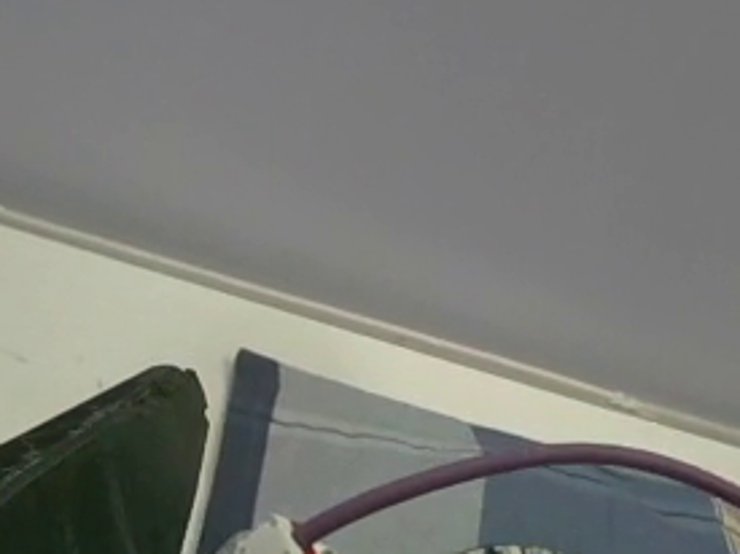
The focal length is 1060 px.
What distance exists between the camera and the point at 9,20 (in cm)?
77.0

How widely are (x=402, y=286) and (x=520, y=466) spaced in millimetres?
193

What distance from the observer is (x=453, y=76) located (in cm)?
76.6

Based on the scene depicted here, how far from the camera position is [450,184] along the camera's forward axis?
32.25 inches

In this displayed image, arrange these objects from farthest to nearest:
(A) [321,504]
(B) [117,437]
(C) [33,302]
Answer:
1. (C) [33,302]
2. (A) [321,504]
3. (B) [117,437]

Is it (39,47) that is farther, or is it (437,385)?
(437,385)

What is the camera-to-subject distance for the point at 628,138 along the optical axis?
0.784 metres

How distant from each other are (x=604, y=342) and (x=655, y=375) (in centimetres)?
6.1

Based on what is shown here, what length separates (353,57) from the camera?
0.764 meters

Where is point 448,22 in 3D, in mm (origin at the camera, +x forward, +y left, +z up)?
(743, -56, 180)

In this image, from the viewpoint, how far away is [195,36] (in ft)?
2.510

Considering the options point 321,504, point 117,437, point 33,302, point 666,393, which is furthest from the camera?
point 666,393

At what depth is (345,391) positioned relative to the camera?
0.786 metres

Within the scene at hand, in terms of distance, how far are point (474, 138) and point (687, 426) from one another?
33.3 centimetres

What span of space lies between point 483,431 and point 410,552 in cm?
15.0

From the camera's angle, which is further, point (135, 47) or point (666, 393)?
point (666, 393)

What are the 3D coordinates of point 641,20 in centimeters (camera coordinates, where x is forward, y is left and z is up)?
(72.9, -19.3, 18.4)

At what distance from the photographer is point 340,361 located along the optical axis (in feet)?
2.695

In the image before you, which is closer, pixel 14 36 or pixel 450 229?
pixel 14 36

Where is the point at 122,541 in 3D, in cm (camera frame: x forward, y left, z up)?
(12.7, 2.8, -3.0)

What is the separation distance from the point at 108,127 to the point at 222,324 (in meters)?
0.166

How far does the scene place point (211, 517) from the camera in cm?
65.8

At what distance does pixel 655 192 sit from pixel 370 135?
0.744 ft
